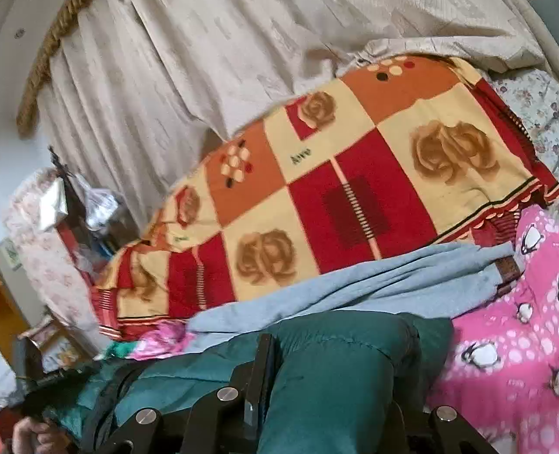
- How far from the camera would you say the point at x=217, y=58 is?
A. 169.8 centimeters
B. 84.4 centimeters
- B
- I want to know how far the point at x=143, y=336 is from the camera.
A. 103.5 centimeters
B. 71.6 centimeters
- B
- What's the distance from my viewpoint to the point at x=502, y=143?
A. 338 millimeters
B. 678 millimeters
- A
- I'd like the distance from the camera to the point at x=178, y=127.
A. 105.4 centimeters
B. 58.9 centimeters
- A
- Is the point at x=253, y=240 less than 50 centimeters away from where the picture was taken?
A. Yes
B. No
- B
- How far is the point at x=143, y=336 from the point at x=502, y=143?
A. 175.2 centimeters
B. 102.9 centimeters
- B
